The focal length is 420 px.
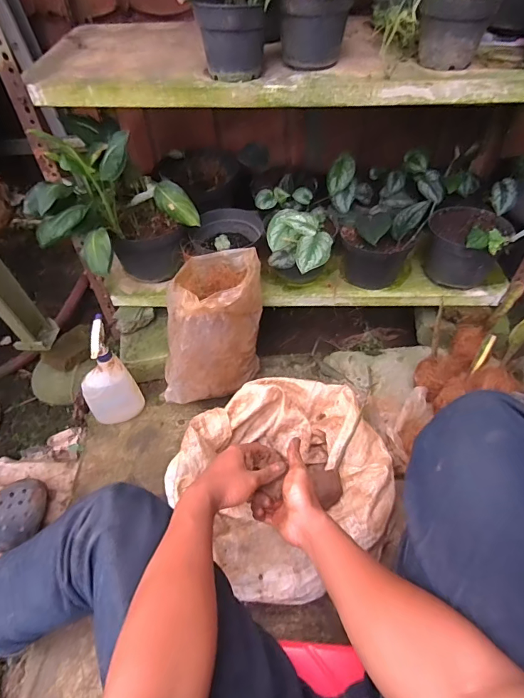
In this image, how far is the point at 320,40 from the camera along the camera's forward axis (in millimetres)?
636

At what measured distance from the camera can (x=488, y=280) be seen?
0.996 meters

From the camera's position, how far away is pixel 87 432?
0.968 meters

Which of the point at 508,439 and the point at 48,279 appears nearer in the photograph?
the point at 508,439

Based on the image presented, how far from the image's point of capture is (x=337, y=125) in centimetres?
104.7

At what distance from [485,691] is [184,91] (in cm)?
81.9

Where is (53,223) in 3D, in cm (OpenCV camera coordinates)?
(-38.2, -22.9, 75.7)

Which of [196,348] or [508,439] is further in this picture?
[196,348]

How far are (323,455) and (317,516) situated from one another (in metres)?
0.278

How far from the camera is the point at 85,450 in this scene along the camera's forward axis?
94.7cm

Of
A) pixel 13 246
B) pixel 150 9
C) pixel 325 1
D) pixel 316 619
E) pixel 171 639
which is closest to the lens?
pixel 171 639

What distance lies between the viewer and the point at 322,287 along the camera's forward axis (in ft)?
3.305

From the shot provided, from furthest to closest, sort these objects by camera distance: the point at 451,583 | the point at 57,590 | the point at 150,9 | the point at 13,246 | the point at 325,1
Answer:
the point at 13,246 → the point at 150,9 → the point at 325,1 → the point at 57,590 → the point at 451,583

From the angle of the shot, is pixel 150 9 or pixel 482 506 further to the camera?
pixel 150 9

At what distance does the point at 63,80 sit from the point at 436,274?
0.852m

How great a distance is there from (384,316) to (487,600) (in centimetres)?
89.5

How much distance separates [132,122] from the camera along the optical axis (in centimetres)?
115.9

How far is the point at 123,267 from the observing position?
1.053 meters

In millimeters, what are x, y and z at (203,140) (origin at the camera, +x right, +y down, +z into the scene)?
(-173, -613, 1217)

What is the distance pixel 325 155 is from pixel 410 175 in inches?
10.31

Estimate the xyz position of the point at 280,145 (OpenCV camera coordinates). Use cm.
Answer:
(5.3, -59.5, 121.1)

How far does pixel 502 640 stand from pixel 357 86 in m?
0.734

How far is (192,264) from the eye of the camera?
0.887m
